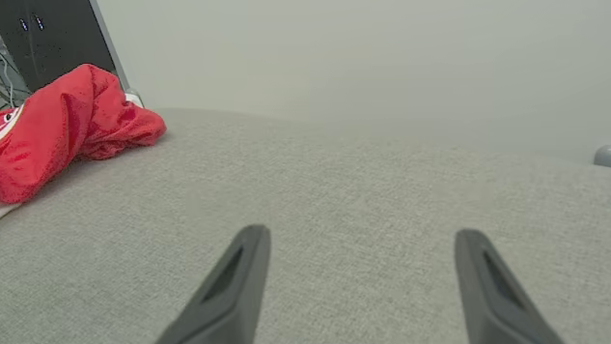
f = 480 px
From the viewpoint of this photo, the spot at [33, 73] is 196 cm away.
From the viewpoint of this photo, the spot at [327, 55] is 76 cm away.
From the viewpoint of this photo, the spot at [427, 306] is 21 cm away.
